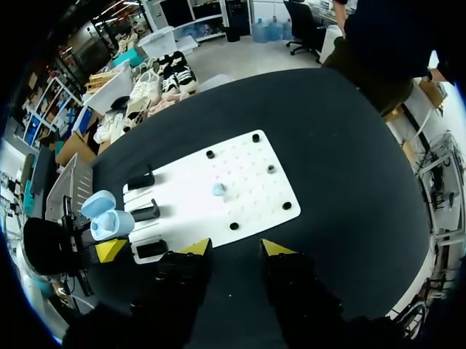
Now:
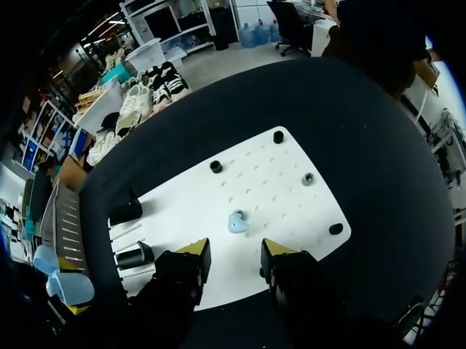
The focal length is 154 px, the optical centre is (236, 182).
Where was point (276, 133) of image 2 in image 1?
[254, 135]
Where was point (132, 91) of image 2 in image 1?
[143, 78]
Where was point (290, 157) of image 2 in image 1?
[262, 153]
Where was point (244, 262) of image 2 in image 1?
[220, 219]
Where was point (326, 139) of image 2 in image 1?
[294, 142]
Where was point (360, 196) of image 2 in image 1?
[313, 187]
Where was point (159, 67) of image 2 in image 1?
[170, 55]
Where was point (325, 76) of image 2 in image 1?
[312, 88]
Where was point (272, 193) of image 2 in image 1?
[245, 176]
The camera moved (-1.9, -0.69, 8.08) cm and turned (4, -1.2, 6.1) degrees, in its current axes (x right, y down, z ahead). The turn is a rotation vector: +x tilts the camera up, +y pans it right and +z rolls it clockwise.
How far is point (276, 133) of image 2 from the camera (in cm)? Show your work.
In image 1: (254, 135)
Lens distortion: small
Corrected for the turn = (254, 135) rotated by (-4, 1.2, -6.1) degrees = (252, 145)
Disparity in x = 252 − 276 = -24 px
Pixels from centre = 252 − 236 = 16 px
Depth = (focal length × move right − pixels from centre × move ahead) ÷ disparity = (154 × (-1.9) − 16 × 8.08) ÷ (-24) = (-292.6 − 129.28) ÷ (-24) = -421.88 ÷ (-24) = 17.6 cm
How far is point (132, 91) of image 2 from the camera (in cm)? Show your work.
In image 1: (143, 78)
Lens distortion: too large to triangulate
Depth by eye ≈ 61.0 cm
